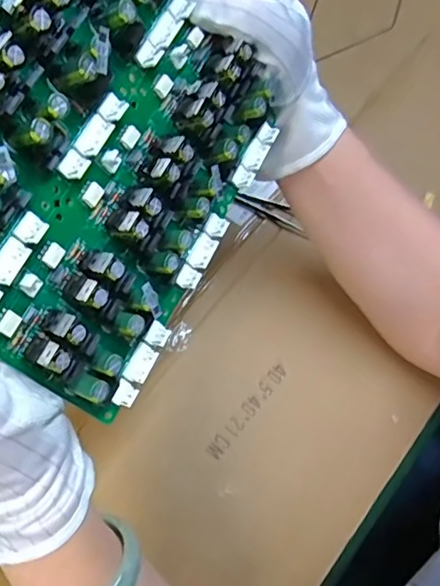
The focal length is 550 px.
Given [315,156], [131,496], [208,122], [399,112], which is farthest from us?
[399,112]

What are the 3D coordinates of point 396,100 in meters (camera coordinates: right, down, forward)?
(0.171, -0.190, 0.563)

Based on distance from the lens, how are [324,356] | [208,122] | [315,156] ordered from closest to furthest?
1. [208,122]
2. [315,156]
3. [324,356]

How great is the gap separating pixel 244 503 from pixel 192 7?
12.89 inches

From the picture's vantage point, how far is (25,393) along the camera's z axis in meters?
0.234

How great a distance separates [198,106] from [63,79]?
71mm

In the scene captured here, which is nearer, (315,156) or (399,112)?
(315,156)

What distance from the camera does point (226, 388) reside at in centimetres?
43.8

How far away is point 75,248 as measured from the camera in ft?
0.815

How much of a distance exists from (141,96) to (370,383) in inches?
11.61

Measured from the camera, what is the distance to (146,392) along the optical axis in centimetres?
42.6

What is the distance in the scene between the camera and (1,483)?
23.3 centimetres

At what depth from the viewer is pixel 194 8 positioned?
0.278 m

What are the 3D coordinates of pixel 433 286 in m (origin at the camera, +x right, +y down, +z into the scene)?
(0.147, -0.004, 0.404)

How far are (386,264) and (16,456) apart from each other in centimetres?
28.3

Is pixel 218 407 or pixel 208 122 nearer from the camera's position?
pixel 208 122

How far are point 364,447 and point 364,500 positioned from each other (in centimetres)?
3.7

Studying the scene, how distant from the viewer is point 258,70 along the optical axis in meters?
0.311

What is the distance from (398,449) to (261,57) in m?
0.298

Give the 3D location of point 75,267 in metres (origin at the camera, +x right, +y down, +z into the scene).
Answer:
(-0.067, -0.012, 0.249)

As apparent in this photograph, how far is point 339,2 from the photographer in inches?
23.62

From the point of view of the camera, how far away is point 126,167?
26.6cm

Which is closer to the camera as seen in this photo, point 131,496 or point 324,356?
point 131,496
